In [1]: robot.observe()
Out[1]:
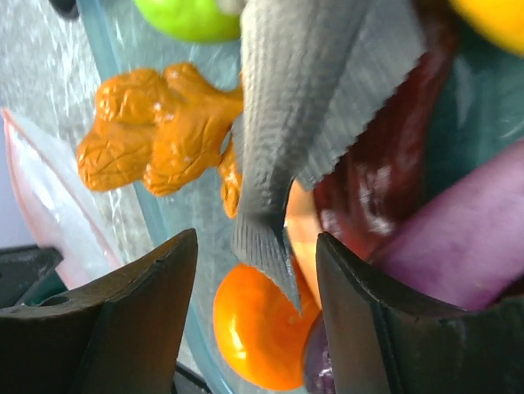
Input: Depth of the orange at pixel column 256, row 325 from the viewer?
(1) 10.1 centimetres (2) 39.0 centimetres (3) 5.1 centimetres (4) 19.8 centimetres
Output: (4) 19.8 centimetres
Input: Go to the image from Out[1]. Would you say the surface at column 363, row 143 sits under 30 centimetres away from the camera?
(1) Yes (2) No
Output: (1) Yes
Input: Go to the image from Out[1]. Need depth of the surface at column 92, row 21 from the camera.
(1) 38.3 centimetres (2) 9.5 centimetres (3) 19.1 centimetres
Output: (3) 19.1 centimetres
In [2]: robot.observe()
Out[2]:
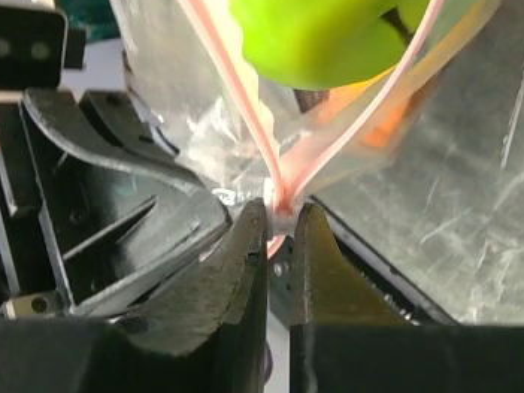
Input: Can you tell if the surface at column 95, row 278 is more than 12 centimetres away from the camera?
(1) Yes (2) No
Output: (1) Yes
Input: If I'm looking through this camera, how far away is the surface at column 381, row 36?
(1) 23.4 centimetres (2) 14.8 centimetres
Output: (2) 14.8 centimetres
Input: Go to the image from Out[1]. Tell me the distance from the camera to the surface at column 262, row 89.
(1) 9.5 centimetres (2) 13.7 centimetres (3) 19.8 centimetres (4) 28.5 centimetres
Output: (2) 13.7 centimetres
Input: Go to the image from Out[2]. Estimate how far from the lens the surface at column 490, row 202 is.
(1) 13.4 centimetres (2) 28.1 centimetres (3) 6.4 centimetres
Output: (2) 28.1 centimetres
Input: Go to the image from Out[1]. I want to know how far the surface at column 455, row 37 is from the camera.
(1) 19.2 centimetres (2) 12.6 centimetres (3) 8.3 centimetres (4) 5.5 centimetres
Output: (2) 12.6 centimetres
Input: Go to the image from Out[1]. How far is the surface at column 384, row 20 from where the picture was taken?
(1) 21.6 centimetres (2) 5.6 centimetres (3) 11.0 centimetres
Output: (3) 11.0 centimetres
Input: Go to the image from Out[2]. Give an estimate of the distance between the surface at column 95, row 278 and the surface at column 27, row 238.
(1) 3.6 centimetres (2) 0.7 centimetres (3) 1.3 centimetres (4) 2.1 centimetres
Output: (1) 3.6 centimetres
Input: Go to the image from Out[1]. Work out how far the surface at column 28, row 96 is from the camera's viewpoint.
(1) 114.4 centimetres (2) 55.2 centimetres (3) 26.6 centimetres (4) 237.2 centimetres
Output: (2) 55.2 centimetres
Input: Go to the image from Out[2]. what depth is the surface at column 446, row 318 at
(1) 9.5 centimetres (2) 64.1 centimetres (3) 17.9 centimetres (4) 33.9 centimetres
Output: (4) 33.9 centimetres
